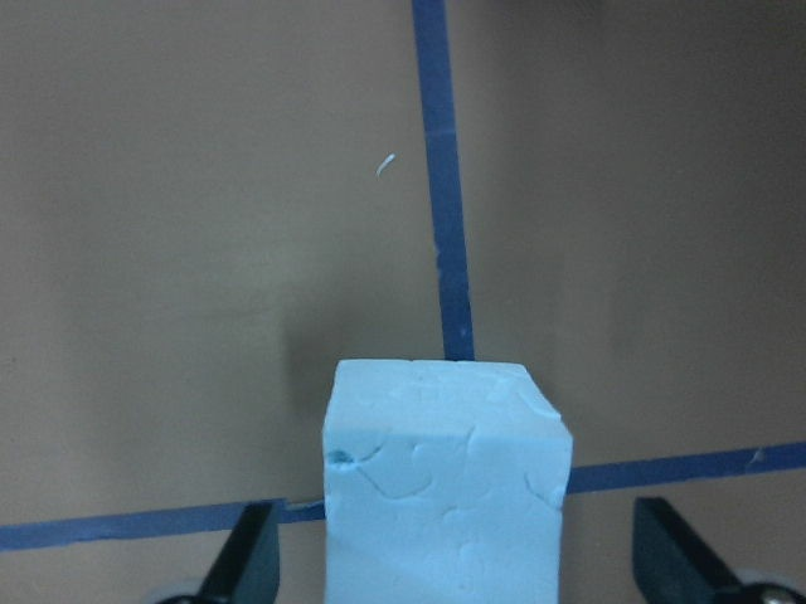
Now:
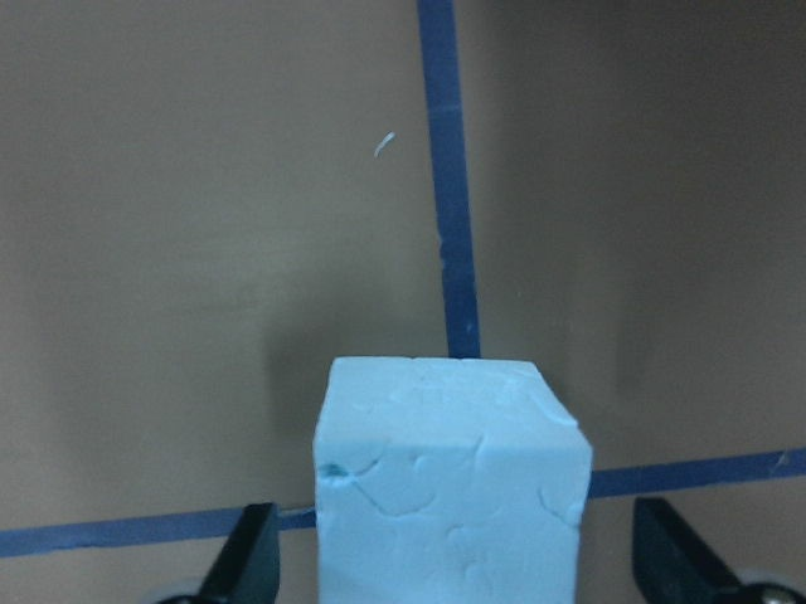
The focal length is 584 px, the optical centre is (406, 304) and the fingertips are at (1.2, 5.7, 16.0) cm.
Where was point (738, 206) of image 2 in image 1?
[717, 214]
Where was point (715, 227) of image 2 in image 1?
[695, 233]
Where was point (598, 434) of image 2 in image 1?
[583, 430]
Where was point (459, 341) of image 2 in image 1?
[454, 345]
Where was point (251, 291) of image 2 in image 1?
[262, 298]
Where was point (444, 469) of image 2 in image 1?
[439, 456]
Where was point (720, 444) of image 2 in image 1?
[699, 442]
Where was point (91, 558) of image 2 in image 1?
[109, 549]
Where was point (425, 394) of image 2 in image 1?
[422, 391]
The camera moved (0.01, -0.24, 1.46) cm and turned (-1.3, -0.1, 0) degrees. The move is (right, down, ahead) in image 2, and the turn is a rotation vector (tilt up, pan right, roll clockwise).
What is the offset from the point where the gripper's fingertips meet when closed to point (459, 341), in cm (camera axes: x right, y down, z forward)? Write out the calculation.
Match in image 1: (454, 345)
Lens distortion: small
Corrected for the turn = (454, 345) rotated by (1.3, 0.1, 0) degrees = (455, 332)
Parallax in y = 332 − 341 = -9 px, too small to triangulate
Estimated depth ≈ 17.9 cm
Right of the camera = (x − centre x) × depth ÷ focal length = (459 − 406) × 17.9 ÷ 584 = 1.6 cm
Down from the camera = (y − centre y) × depth ÷ focal length = (341 − 304) × 17.9 ÷ 584 = 1.1 cm
Offset = (right, down, depth) − fingertips = (1.6, 1.1, 17.9) − (1.2, 5.7, 16.0) = (0.4, -4.6, 1.9) cm
Between the fingers? no
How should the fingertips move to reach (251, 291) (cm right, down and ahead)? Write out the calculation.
Match in image 1: (262, 298)
Lens distortion: small
Corrected for the turn = (262, 298) rotated by (1.3, 0.1, 0) degrees = (263, 285)
Parallax in x = 263 − 251 = 12 px
Pixels from centre = 263 − 406 = -143 px
Depth = (focal length × move right − pixels from centre × move ahead) ÷ parallax = (584 × 0.01 − (-143) × 1.46) ÷ 12 = (5.84 − (-208.78)) ÷ 12 = 214.62 ÷ 12 = 17.9 cm
Right of the camera = (x − centre x) × depth ÷ focal length = (251 − 406) × 17.9 ÷ 584 = -4.8 cm
Down from the camera = (y − centre y) × depth ÷ focal length = (291 − 304) × 17.9 ÷ 584 = -0.4 cm
Offset = (right, down, depth) − fingertips = (-4.8, -0.4, 17.9) − (1.2, 5.7, 16.0) = (-6.0, -6.1, 1.9) cm
Between the fingers? no
